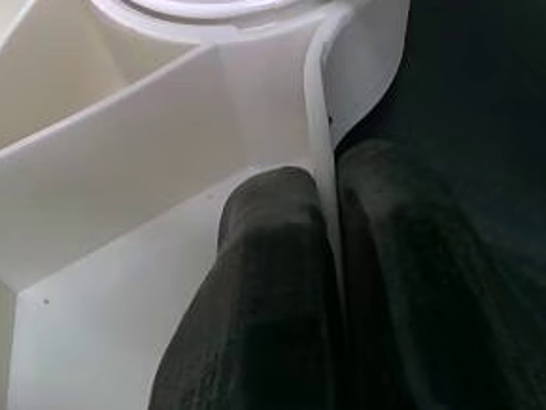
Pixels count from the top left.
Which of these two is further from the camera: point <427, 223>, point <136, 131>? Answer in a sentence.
My answer is point <136, 131>.
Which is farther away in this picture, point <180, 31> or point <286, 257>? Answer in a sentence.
Point <180, 31>, it's more distant.
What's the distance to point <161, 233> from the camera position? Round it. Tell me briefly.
Close to 0.13 meters.
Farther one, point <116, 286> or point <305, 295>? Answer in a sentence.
Point <116, 286> is deeper.
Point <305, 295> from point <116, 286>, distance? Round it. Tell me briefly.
Somewhere around 0.06 meters.
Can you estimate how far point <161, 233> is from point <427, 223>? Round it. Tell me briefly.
About 0.06 meters, straight-line.
